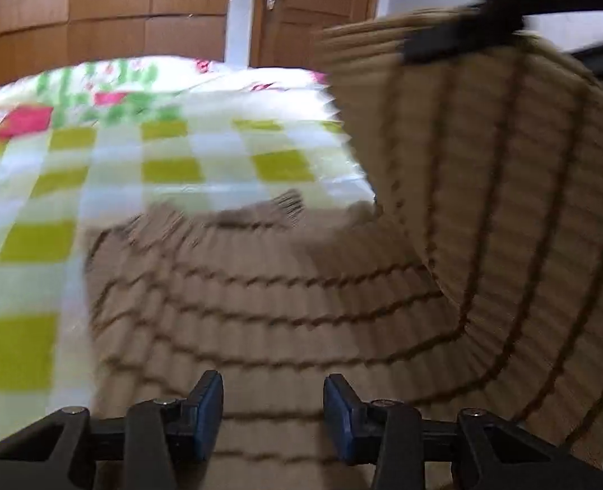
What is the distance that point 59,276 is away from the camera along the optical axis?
228 millimetres

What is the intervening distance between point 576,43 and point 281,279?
197.7 cm

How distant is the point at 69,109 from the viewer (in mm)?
491

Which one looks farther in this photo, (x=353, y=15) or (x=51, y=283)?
(x=353, y=15)

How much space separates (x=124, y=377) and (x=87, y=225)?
173 mm

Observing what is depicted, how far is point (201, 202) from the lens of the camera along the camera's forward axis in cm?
33.8

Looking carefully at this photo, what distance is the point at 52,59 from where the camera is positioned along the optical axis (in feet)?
5.613

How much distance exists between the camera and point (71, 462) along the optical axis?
0.063 metres

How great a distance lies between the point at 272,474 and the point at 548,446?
0.295 ft

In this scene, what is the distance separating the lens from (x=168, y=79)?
2.952 feet

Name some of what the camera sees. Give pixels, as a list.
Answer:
- sweater (522, 210)

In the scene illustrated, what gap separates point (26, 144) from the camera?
1.333 feet

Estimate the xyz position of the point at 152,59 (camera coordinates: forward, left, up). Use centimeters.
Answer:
(92.8, 36.3, 47.4)

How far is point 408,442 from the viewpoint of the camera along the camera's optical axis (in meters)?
0.079

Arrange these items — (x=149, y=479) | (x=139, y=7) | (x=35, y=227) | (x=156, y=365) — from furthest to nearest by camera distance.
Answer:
1. (x=139, y=7)
2. (x=35, y=227)
3. (x=156, y=365)
4. (x=149, y=479)

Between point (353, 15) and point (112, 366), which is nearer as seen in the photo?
point (112, 366)

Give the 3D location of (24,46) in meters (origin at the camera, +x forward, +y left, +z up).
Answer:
(1.607, 1.371, 1.060)

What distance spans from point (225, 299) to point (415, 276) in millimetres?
100
